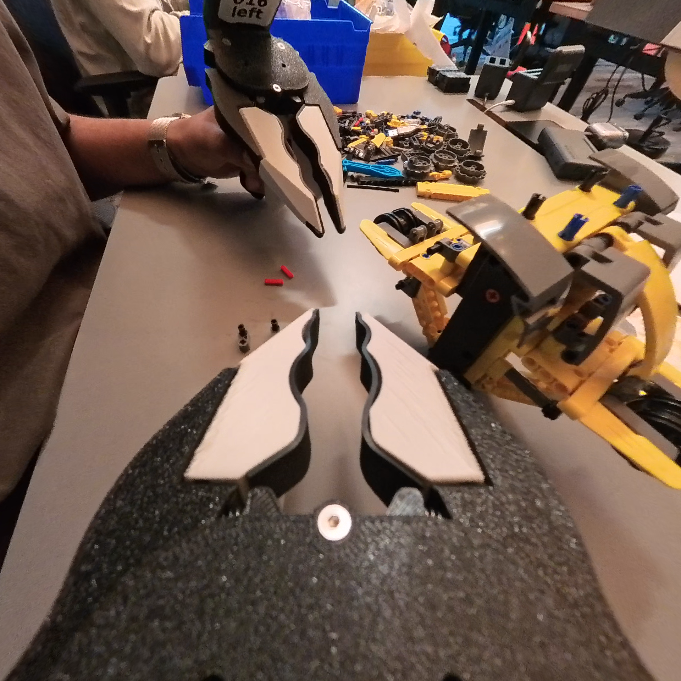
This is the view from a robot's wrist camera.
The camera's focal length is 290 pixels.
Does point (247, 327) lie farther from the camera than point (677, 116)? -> No
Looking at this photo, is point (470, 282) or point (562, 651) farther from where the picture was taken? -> Point (470, 282)
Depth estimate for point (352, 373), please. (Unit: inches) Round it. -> 8 inches
